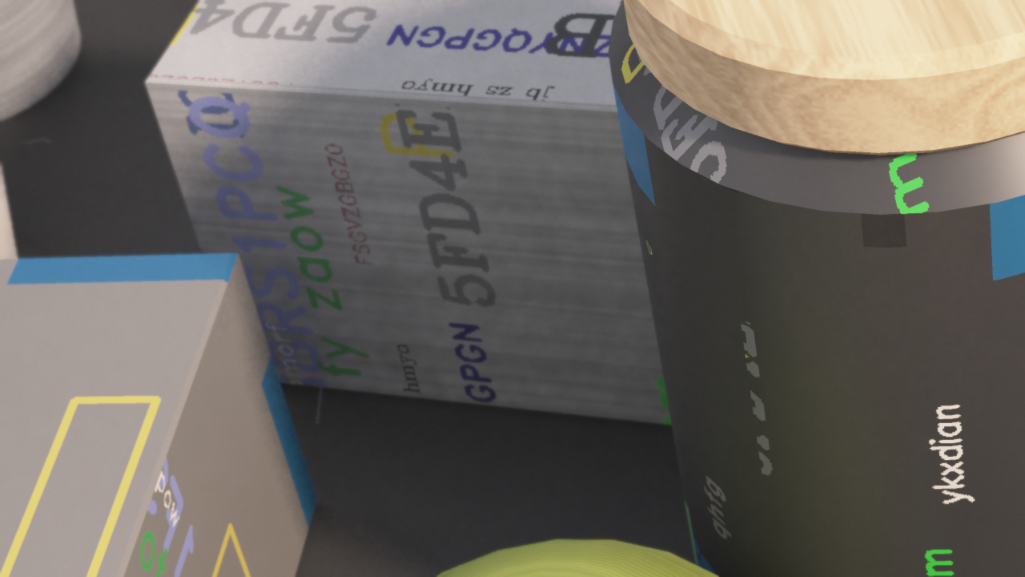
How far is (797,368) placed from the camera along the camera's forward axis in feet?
1.017

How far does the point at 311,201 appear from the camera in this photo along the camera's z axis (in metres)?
0.435

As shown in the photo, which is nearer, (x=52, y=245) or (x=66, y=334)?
(x=66, y=334)

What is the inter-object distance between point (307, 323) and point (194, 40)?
61 mm

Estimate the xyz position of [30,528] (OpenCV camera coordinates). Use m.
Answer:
(-0.074, 0.037, 0.364)

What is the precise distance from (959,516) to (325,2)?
0.171 meters

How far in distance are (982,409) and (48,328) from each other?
6.59 inches

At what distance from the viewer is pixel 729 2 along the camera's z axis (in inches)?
11.42

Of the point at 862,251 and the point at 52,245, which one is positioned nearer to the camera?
the point at 862,251

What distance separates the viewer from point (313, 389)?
472mm

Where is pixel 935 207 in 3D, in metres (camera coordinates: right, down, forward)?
(0.051, -0.010, 0.285)

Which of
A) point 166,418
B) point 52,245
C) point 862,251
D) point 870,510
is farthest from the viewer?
point 52,245

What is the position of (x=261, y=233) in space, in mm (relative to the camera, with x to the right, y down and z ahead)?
(-47, -10, 445)

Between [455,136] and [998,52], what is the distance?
15.3 cm

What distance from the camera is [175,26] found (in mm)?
578

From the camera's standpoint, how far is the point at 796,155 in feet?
0.954

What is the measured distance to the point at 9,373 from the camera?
0.392m

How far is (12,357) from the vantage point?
0.395 m

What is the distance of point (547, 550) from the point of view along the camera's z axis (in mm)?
335

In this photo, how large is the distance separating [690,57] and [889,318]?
4.2 centimetres

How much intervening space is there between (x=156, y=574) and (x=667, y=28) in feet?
0.428

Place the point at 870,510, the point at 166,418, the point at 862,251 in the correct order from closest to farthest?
1. the point at 862,251
2. the point at 870,510
3. the point at 166,418

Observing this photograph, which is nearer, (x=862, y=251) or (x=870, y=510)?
(x=862, y=251)
